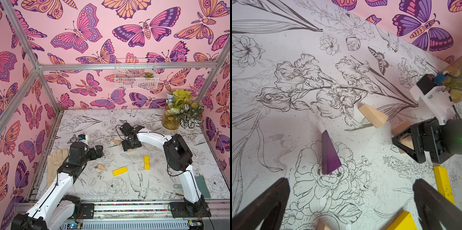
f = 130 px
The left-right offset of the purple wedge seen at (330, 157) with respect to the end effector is 33 mm to the left.
